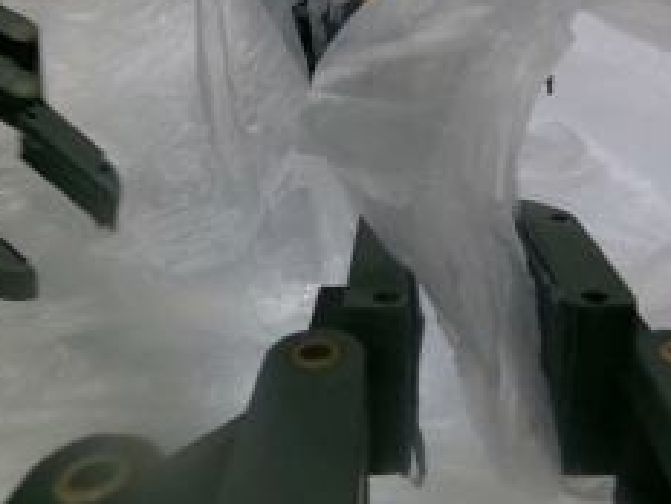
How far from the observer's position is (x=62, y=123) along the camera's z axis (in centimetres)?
20.6

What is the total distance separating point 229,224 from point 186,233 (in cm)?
1.8

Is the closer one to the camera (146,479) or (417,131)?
(146,479)

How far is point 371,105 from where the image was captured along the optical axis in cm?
10.5

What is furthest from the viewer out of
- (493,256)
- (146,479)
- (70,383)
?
(70,383)

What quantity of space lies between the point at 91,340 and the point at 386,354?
0.607 ft

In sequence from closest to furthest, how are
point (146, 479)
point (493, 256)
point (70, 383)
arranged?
point (146, 479), point (493, 256), point (70, 383)

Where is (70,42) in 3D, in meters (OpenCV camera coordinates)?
(-0.137, -0.110, 0.339)

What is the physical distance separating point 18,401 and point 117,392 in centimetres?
3.2

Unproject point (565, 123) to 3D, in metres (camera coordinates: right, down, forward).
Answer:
(0.104, -0.058, 0.271)

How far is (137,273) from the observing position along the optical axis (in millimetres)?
252

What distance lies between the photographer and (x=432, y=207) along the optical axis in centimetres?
9.6

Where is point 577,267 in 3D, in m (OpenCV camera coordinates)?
(0.033, 0.002, 0.083)

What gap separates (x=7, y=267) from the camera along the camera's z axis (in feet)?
0.59

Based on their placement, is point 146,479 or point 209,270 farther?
point 209,270

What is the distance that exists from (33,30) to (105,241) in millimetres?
85

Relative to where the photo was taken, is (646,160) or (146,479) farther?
(646,160)

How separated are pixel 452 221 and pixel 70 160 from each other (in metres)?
0.15

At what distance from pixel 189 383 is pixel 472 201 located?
6.05 inches

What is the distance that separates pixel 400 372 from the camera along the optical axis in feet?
0.26

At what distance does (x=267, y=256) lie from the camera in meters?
0.24

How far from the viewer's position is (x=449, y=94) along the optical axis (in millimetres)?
97

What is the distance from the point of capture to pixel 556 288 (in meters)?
0.08
